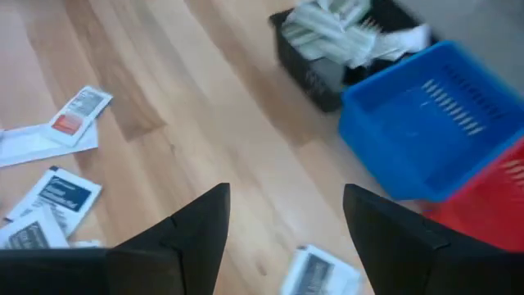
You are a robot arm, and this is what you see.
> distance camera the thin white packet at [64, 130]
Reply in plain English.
About 24.2 centimeters.
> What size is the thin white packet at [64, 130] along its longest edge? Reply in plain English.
Maybe 6.1 centimeters.
